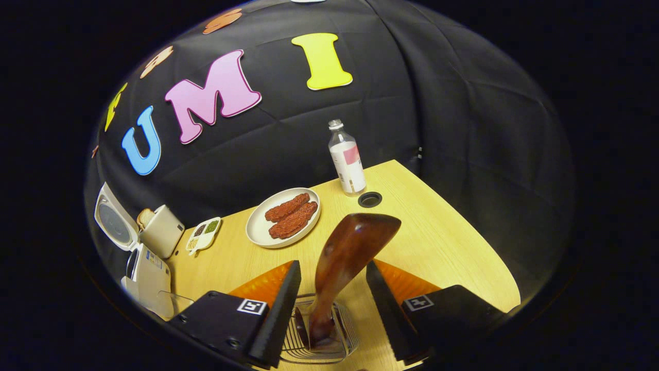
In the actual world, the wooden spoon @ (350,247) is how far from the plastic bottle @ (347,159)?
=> Around 28.2 cm
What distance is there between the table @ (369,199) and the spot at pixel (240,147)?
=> Around 45.1 cm
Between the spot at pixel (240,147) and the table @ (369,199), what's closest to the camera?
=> The table @ (369,199)
